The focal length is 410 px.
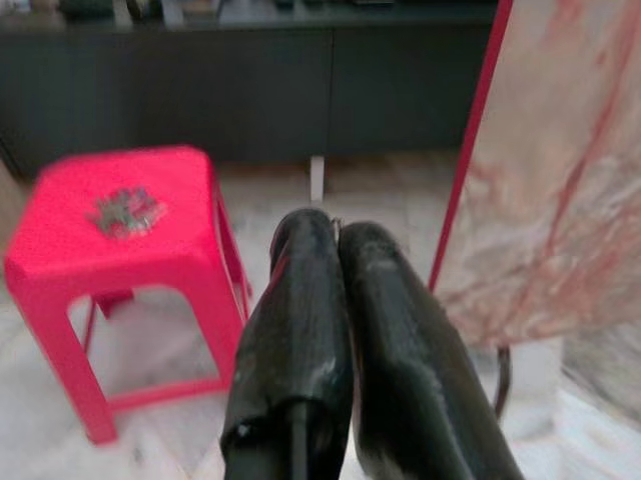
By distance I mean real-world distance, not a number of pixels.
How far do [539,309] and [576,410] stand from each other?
0.401 meters

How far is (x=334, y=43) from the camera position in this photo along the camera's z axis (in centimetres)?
91.3

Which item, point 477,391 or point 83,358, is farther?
point 83,358

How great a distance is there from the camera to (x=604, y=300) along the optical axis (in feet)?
2.145

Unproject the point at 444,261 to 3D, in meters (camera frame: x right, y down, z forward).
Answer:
(0.155, 0.035, 0.498)

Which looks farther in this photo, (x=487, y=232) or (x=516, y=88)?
(x=487, y=232)

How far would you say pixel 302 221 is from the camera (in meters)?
0.085

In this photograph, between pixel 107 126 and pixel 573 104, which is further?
pixel 107 126

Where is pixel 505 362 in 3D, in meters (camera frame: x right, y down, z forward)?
(0.348, 0.240, 0.751)

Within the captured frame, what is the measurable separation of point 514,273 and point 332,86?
642 millimetres

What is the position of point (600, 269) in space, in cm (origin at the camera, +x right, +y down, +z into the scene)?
(41.3, 5.3, 59.0)

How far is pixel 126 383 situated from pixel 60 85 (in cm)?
66.3

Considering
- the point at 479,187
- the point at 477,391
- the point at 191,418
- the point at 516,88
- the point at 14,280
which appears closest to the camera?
the point at 477,391

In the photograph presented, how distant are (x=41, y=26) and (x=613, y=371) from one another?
1.428 m

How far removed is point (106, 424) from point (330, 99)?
84.3cm

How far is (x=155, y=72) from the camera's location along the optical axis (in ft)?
2.956

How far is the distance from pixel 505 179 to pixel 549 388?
68.1 centimetres

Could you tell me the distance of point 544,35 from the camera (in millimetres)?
333

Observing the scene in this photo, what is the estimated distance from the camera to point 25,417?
0.816m

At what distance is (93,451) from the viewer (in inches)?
30.40

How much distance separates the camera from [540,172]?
435 millimetres

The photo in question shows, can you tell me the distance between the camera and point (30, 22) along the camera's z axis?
2.705 ft

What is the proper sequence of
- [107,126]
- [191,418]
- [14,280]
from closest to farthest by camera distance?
1. [14,280]
2. [191,418]
3. [107,126]
